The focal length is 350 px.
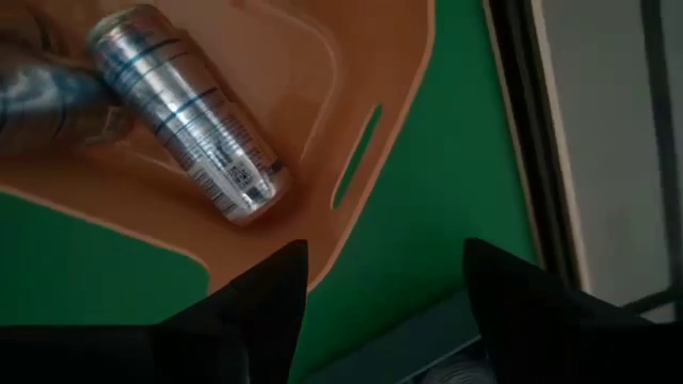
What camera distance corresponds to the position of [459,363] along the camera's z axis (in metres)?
0.248

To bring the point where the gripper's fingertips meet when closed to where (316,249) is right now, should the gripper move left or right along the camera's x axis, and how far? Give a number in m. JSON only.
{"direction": "left", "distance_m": 0.026}

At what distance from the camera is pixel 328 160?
0.252m

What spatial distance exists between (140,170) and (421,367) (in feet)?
0.782

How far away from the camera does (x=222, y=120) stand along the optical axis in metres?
0.208

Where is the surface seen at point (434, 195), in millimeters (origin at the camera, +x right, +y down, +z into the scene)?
(75, 3, 287)

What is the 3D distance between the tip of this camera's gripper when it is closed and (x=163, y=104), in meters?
0.158

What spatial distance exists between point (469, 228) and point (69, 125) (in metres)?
0.289

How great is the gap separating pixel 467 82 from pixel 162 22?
0.216m

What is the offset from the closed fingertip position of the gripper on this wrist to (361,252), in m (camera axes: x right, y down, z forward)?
(0.004, 0.031, 0.180)

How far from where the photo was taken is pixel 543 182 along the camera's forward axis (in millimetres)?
284

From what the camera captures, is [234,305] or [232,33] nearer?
[234,305]

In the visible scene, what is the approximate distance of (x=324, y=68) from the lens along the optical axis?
0.254 m

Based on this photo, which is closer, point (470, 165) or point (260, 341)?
point (260, 341)

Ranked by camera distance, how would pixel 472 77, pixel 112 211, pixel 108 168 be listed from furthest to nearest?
pixel 472 77, pixel 108 168, pixel 112 211

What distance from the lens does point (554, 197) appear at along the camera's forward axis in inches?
11.27

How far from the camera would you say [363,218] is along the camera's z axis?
284mm

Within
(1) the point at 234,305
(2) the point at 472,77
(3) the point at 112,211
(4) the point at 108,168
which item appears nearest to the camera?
(1) the point at 234,305

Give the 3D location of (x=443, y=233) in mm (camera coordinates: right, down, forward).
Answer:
(84, 34, 295)

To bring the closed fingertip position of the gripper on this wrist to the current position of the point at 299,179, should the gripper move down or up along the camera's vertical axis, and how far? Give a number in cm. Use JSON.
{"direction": "up", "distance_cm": 2.8}

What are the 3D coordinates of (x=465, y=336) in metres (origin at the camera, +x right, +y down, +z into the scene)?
(0.083, 0.099, 0.236)

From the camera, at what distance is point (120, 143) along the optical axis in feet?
0.799

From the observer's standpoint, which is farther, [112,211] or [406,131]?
[406,131]

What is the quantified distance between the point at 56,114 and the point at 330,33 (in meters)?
0.174

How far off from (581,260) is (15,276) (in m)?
0.459

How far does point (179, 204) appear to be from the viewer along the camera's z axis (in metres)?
0.232

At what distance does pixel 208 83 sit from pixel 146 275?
0.163 m
